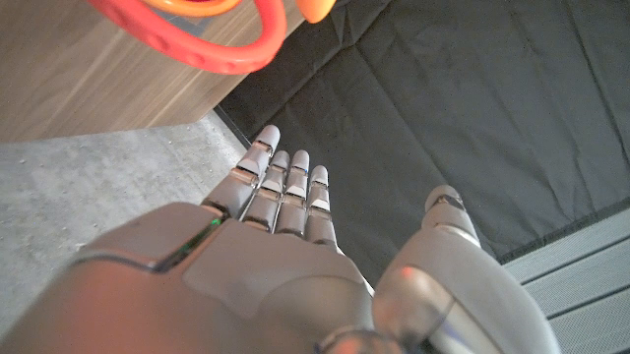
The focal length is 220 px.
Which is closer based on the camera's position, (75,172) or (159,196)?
(75,172)

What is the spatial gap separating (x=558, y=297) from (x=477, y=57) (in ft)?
4.05

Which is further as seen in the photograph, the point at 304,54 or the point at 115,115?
the point at 304,54

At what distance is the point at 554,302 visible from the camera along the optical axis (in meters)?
1.05

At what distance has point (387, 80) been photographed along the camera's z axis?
0.54m

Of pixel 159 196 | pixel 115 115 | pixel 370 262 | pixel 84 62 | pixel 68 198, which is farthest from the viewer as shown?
pixel 370 262

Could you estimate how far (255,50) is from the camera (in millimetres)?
137

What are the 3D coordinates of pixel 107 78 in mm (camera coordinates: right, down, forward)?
(-256, -119, 265)

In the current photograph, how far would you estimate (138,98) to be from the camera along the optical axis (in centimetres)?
33.3

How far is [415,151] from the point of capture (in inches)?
23.37

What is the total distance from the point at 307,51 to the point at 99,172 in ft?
1.52

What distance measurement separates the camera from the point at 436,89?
1.773 feet

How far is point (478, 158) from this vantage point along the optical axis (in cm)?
58.6

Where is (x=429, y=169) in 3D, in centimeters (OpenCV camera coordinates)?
(30.8, -3.9, 60.6)

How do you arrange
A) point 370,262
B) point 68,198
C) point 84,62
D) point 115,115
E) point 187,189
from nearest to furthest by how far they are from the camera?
point 84,62 → point 68,198 → point 115,115 → point 187,189 → point 370,262

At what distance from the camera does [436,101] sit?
0.55m

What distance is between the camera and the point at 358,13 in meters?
0.50

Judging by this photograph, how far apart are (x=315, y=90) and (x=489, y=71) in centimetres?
41.7

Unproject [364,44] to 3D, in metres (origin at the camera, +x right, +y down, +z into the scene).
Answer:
(0.110, -0.309, 0.523)

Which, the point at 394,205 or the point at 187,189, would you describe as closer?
the point at 187,189

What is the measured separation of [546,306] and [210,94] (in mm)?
1637

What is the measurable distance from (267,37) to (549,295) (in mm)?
1619

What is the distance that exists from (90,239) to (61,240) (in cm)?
2.4
